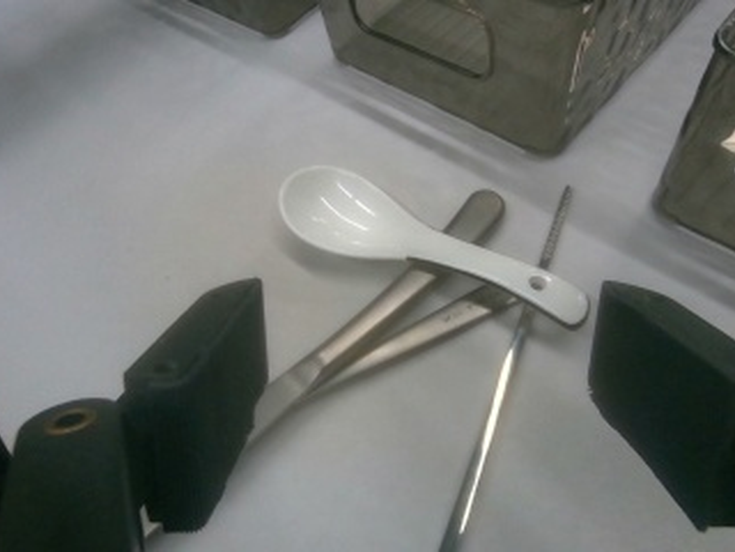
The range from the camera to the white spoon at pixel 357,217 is 22 centimetres.
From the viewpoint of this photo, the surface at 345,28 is 26 centimetres away.
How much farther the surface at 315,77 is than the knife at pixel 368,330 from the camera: 10 centimetres.
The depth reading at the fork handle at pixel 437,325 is 19 centimetres.
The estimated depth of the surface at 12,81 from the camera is 35 centimetres.
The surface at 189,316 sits 8 centimetres from the camera.
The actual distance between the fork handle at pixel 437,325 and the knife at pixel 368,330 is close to 3 centimetres.
